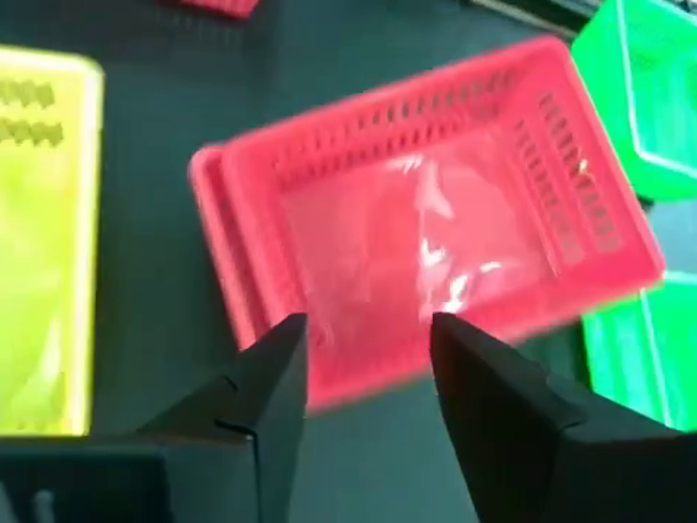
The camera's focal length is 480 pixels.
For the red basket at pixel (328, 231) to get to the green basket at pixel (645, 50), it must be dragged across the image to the right.
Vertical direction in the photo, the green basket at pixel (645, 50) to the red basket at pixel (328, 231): down.
